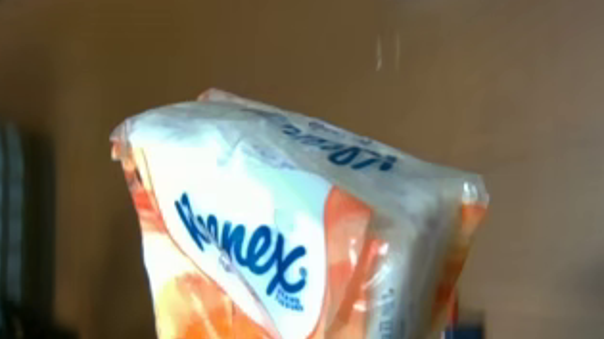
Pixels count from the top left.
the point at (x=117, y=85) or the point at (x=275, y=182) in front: the point at (x=275, y=182)
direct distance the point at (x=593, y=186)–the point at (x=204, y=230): 13.3 in
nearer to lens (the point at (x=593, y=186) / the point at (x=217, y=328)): the point at (x=217, y=328)
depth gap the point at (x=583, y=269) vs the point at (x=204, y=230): 10.7 in
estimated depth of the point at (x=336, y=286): 3.1 in
